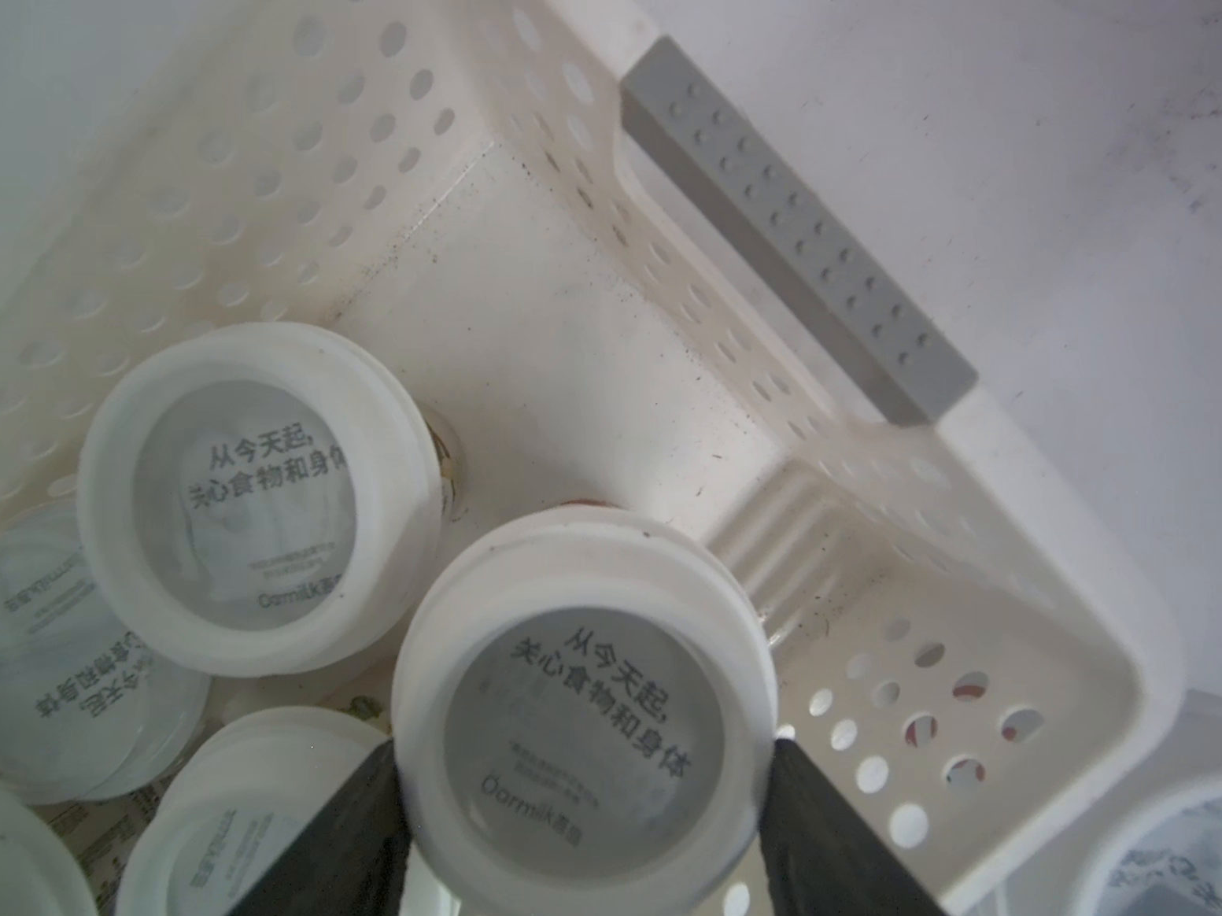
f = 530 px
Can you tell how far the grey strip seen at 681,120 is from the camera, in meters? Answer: ~0.094 meters
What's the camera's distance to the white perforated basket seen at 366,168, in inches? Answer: ~5.8 inches
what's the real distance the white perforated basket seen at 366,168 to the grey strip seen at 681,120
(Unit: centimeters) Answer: ~9.7 centimeters
